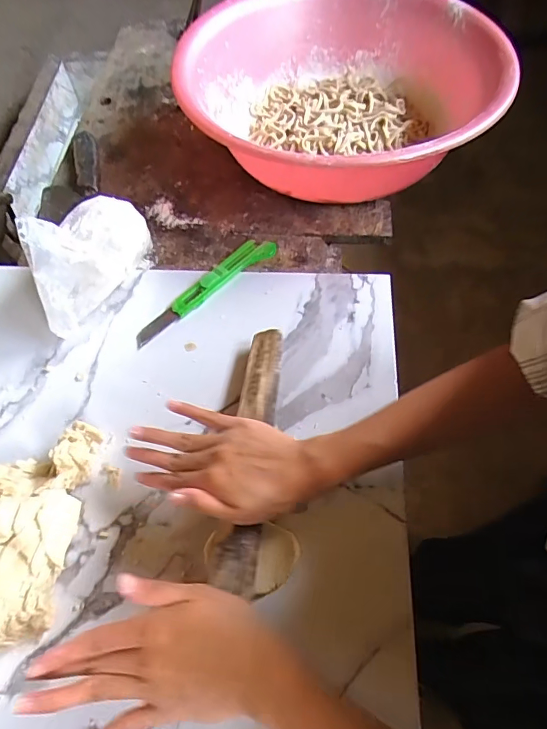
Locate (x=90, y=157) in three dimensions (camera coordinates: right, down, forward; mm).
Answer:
(-252, -286, 636)

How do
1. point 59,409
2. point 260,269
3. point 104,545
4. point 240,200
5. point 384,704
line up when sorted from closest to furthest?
point 384,704 < point 104,545 < point 59,409 < point 260,269 < point 240,200

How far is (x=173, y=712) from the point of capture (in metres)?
0.295

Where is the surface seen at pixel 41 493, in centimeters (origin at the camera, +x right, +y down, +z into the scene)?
(-19.1, 10.7, 38.1)

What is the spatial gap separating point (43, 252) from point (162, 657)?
1.142 feet

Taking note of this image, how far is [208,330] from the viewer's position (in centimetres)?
49.6

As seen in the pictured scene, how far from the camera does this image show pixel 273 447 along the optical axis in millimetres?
370

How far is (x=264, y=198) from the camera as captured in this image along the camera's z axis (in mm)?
613

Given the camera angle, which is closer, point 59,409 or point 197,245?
point 59,409

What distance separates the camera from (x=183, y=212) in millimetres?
601

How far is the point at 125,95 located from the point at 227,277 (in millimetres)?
456

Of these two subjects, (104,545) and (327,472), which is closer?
(327,472)

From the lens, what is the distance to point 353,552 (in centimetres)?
38.6

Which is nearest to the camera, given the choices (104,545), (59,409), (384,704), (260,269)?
(384,704)

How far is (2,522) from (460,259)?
156.4 cm

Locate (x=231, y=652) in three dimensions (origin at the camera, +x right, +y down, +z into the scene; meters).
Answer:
(-0.026, 0.183, 0.289)

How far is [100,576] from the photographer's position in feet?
1.272

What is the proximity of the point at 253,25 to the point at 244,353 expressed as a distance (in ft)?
1.786

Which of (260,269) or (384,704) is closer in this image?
(384,704)

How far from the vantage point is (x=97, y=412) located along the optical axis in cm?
46.2

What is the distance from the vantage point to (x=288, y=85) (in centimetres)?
70.9

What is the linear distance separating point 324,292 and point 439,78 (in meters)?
0.426

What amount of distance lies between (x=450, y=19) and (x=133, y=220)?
519 mm
